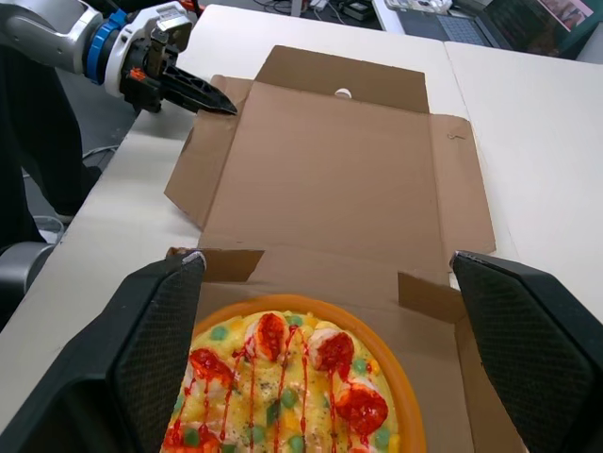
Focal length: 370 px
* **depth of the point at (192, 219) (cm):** 32.1
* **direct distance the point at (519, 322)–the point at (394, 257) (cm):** 25.2
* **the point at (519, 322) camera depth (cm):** 7.2
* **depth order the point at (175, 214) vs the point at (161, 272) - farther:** point at (175, 214)
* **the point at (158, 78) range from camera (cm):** 35.9
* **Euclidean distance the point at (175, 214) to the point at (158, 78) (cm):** 14.0
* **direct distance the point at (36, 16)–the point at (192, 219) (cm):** 22.0
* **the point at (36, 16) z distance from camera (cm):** 31.6
